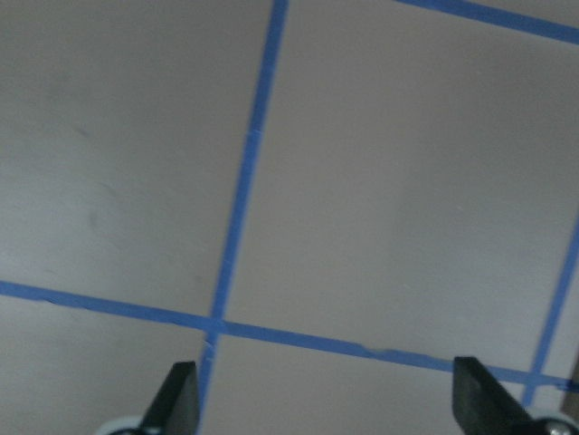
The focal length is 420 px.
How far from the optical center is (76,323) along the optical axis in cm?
28.0

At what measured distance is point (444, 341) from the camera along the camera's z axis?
0.291m

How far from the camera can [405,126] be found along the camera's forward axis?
0.269 metres

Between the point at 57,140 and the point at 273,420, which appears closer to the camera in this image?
the point at 57,140

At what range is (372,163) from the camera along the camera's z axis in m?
0.272

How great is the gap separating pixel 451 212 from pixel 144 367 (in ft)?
0.761

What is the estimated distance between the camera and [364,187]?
0.898 feet

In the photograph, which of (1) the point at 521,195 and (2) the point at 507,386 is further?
(2) the point at 507,386

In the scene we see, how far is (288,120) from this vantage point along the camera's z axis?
265 mm

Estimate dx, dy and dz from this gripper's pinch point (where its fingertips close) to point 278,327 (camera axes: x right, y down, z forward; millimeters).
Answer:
(-21, 17, 127)

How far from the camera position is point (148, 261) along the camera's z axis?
10.84 inches

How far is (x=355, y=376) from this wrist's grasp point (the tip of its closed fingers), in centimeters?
14.8

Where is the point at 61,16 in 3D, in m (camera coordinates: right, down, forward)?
(-0.137, -0.120, 0.249)

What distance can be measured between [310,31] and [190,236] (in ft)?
0.489

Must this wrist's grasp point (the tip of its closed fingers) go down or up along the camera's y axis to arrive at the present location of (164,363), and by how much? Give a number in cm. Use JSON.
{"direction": "down", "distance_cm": 4.2}

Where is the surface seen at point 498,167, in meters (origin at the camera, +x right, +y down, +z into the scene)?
(0.135, -0.033, 0.275)

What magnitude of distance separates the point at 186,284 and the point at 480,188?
204 mm

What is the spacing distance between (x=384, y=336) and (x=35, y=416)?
0.248 m

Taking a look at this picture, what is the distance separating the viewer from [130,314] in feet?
0.921

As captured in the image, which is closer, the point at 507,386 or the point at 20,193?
the point at 20,193

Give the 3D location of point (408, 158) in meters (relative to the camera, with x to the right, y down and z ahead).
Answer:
(0.076, -0.038, 0.272)

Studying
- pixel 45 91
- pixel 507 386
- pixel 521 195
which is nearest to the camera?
pixel 45 91

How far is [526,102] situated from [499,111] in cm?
1.8

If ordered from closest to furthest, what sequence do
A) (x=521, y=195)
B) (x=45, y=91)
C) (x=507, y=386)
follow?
(x=45, y=91), (x=521, y=195), (x=507, y=386)

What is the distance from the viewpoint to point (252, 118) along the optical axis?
0.264 metres

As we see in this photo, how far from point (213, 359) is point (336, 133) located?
6.78 inches

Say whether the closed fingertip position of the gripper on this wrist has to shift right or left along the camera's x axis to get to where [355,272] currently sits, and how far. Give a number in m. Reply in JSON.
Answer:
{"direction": "right", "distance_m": 0.031}
